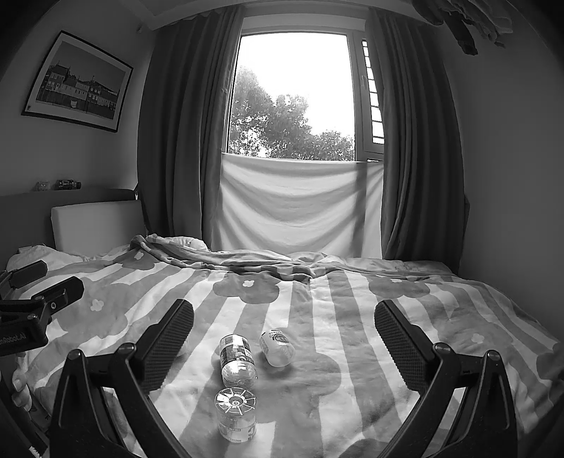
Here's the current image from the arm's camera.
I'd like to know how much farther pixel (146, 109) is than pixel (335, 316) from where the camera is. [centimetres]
50.0 cm.

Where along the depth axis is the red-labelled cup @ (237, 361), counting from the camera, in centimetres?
33.1 cm.

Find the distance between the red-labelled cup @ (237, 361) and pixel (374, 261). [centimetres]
92.8 cm.

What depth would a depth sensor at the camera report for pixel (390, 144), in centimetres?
100.6 cm.

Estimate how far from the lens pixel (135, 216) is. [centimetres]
110.9 cm.

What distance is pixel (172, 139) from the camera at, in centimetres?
111.7 cm.

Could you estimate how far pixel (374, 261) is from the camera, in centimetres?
106.1 cm.

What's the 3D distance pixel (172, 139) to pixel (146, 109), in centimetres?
39.4 cm.

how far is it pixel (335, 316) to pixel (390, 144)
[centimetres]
96.9 cm.

